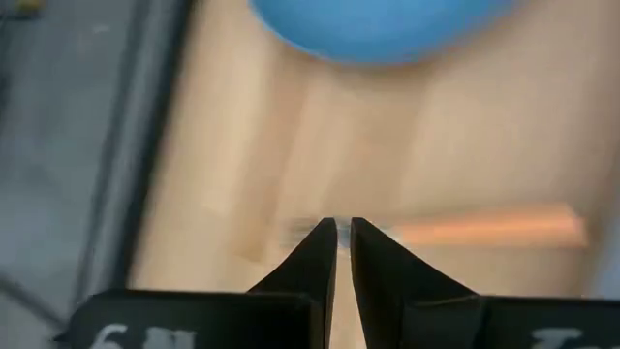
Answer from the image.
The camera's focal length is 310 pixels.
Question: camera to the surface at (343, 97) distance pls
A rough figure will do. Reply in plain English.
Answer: The camera depth at the surface at (343, 97) is 0.27m.

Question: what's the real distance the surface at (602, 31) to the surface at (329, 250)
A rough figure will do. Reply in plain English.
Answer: The straight-line distance between the surface at (602, 31) and the surface at (329, 250) is 0.26m.

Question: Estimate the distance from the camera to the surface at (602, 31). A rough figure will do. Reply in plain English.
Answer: From the viewpoint of this photo, the surface at (602, 31) is 0.21m away.

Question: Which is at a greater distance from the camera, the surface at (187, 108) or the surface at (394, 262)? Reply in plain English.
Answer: Ranking the surface at (187, 108) and the surface at (394, 262) by depth, the farther comes out as the surface at (187, 108).

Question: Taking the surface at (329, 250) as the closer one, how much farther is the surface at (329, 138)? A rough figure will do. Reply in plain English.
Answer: The depth of the surface at (329, 138) minus the depth of the surface at (329, 250) comes out to 0.20m.

